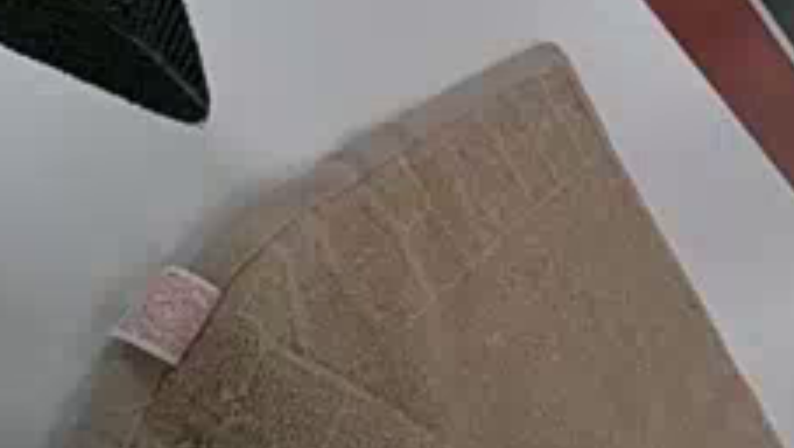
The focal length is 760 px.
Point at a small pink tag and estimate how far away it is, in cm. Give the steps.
Location: (166, 323)
Edge pixels: (143, 351), (194, 275)
Size in the image = √((194 − 143)² + (351 − 275)²) = 92 px
Actual size ≈ 2.9 cm
Distance = focal length × actual size / size in the image = 760 × 2.9 / 92 = 24.0 cm
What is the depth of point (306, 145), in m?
0.30
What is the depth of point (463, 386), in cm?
31.5
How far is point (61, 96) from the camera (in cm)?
23.8
